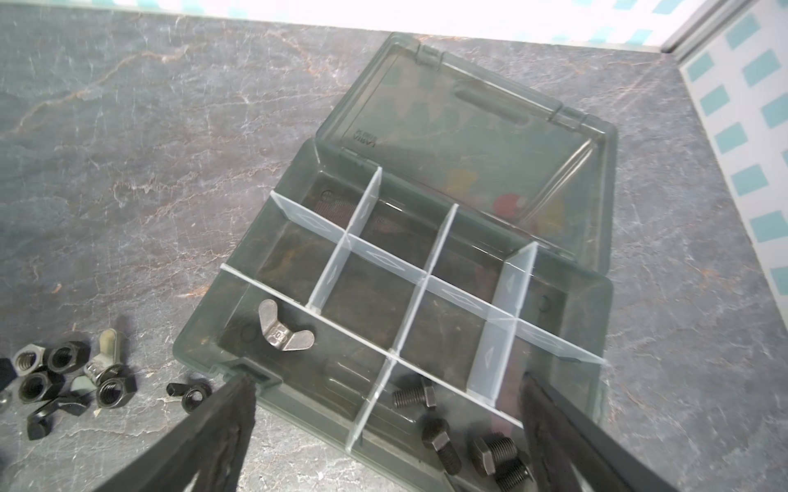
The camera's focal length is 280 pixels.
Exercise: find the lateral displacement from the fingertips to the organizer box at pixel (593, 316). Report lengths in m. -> Around 0.178 m to the right.
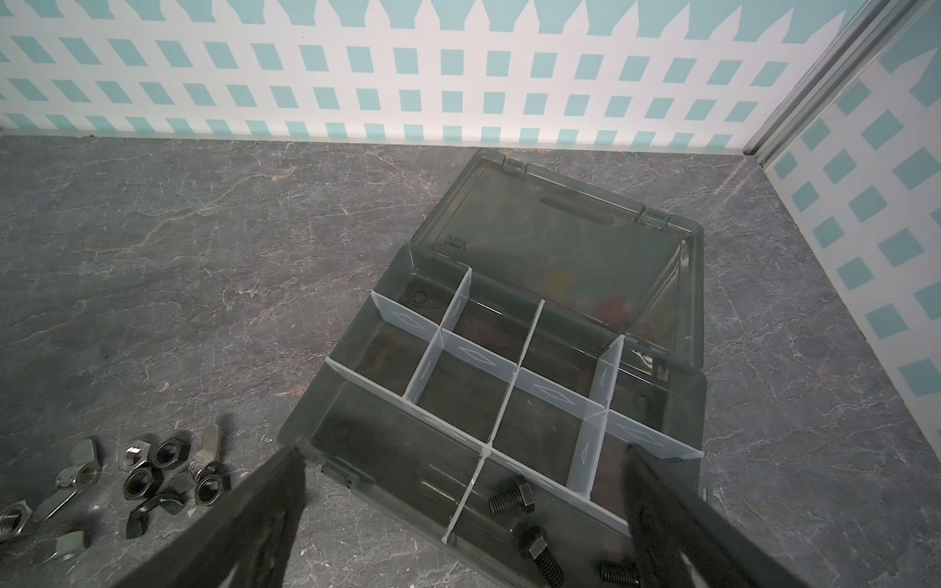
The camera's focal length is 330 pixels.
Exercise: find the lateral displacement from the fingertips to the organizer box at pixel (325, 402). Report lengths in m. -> Around 0.125 m to the left.
